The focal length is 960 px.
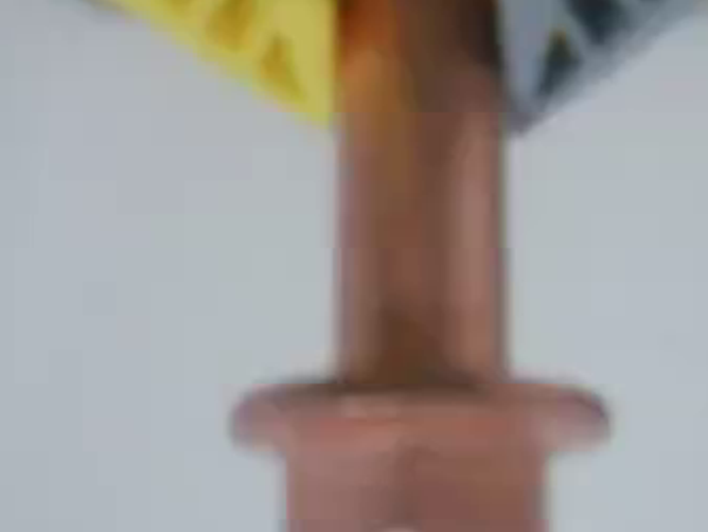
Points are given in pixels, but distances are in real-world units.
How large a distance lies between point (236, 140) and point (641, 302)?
180mm

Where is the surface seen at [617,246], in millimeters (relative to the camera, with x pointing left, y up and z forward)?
(-110, 8, 394)

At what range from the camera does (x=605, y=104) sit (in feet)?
1.290

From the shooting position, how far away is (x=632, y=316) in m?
0.394

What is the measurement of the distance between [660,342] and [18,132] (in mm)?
284

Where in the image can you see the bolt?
(418, 282)

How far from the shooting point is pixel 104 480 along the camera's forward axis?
1.376 ft

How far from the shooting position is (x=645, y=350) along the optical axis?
39.3 centimetres

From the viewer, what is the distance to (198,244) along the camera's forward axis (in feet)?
1.336

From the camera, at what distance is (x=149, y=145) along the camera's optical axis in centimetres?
41.1

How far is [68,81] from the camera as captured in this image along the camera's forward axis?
0.418m

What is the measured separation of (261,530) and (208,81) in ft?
0.617

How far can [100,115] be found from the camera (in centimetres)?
41.5

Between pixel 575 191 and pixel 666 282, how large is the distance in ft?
0.175

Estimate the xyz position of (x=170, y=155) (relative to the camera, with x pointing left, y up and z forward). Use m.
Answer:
(0.075, 0.045, 0.409)
